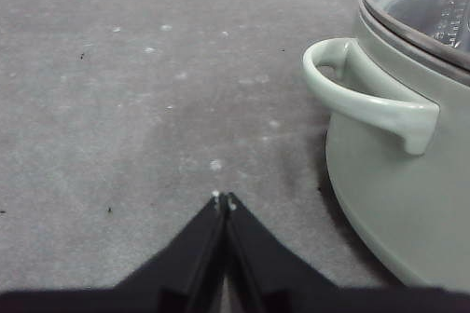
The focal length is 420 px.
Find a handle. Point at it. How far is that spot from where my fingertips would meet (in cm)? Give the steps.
Where the fingertips would meet: at (224, 207), depth ≈ 13.3 cm
Handle: at (408, 115), depth ≈ 16.8 cm
Ahead = object depth - fingertip depth = 16.8 - 13.3 = 3.5 cm
Right of the fingertips ≈ 7.3 cm
Down from the fingertips ≈ -2.9 cm
Straight-line distance = sqrt(ahead^2 + right^2 + down^2) = sqrt(3.5^2 + 7.3^2 + (-2.9)^2) = 8.6 cm
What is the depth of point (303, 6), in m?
0.61
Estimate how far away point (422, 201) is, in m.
0.18
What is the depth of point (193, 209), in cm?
28.9
